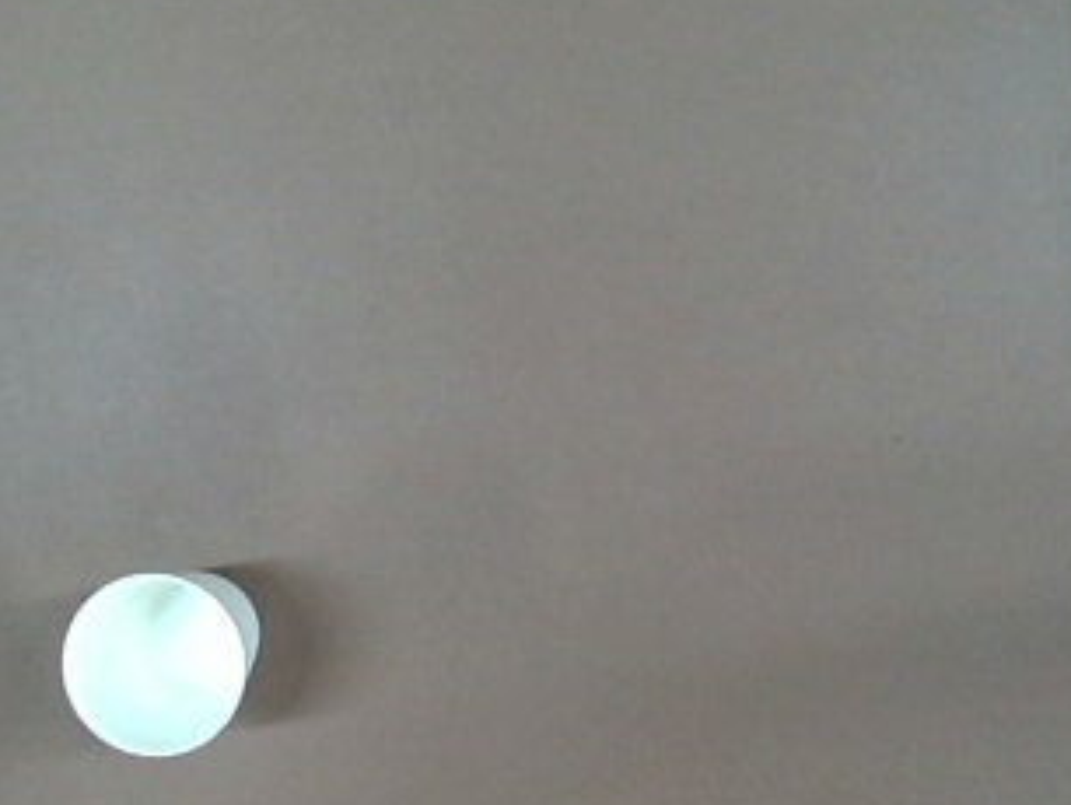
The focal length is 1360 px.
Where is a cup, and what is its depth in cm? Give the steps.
Location: (159, 656)
Endpoints: (64, 663), (250, 663)
Apparent span = 250 - 64 = 186 px
Real span ~ 7.5 cm
Depth = focal length * real span / apparent span = 1360 * 7.5 / 186 = 54.8 cm
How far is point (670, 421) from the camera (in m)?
0.625
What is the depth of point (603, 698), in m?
0.644
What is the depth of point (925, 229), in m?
0.612
